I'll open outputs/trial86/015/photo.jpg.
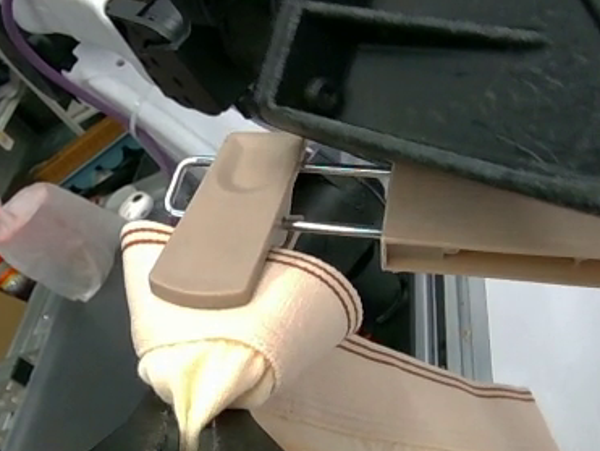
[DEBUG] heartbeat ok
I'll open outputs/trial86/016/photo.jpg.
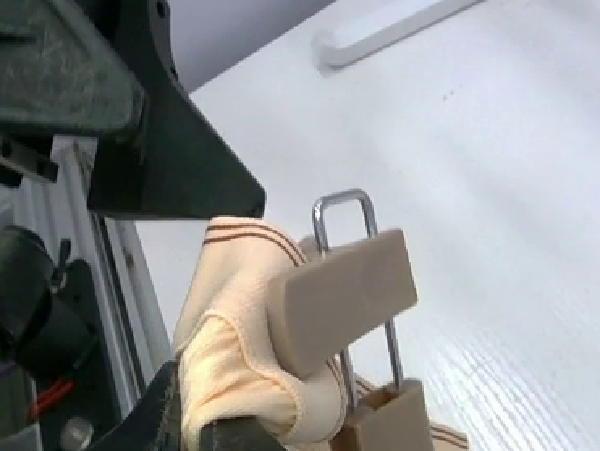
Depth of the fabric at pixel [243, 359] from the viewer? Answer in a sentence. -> I'd say 12.1 centimeters.
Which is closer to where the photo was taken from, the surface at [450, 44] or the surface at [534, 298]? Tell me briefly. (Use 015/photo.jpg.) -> The surface at [450, 44], by the look of it.
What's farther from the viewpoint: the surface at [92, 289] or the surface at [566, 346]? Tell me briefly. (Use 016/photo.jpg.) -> The surface at [92, 289], by depth.
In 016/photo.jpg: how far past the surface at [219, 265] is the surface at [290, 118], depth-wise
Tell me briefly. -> Approximately 47.5 centimeters.
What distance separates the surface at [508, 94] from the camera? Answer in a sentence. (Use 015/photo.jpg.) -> The depth is 10.9 centimeters.
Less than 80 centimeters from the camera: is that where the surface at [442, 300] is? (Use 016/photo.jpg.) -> Yes
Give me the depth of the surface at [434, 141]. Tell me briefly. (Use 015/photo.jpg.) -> Maybe 11.5 centimeters.
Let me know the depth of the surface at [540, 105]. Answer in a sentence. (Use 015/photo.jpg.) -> The surface at [540, 105] sits about 10.5 centimeters away.
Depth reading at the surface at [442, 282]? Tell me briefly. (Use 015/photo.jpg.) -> Somewhere near 53.7 centimeters.
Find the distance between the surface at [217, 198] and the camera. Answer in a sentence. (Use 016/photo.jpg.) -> That's 24.1 centimeters.
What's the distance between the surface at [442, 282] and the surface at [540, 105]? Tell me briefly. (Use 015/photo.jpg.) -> 44.4 centimeters or so.
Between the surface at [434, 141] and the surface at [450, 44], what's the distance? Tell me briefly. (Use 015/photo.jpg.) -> Best guess: 1.7 centimeters.
